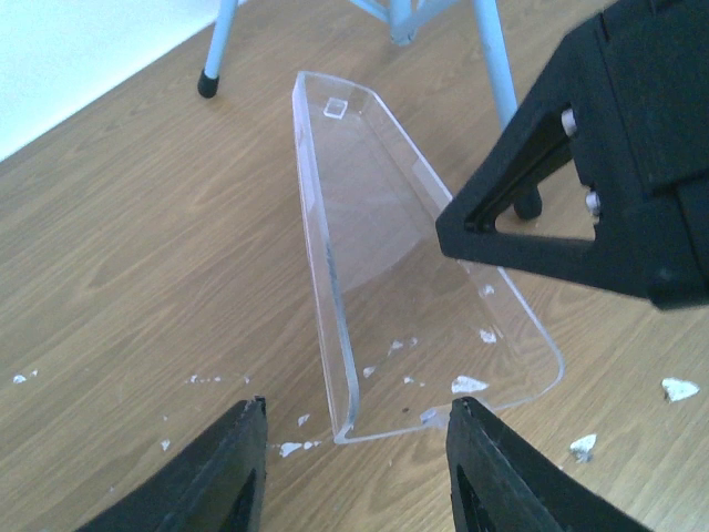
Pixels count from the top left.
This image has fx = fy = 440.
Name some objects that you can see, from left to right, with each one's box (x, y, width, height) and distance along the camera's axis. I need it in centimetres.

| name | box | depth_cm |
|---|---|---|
| light blue metal stand | [198, 0, 41, 98] | 37.5 |
| light blue metal stand | [350, 0, 167, 129] | 36.6 |

